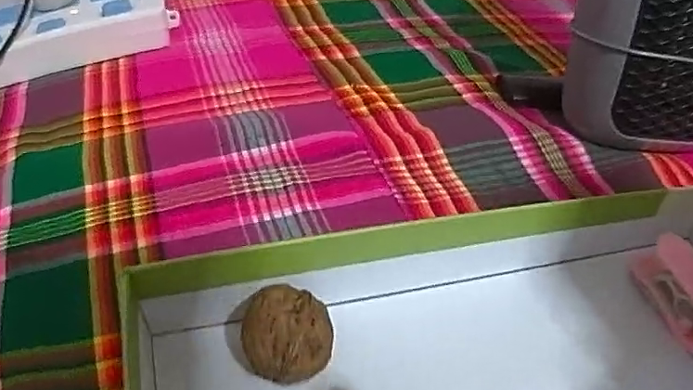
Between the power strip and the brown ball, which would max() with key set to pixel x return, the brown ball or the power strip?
The brown ball
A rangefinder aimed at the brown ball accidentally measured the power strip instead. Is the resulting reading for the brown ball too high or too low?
Too high
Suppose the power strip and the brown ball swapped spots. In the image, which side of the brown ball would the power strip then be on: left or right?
Right
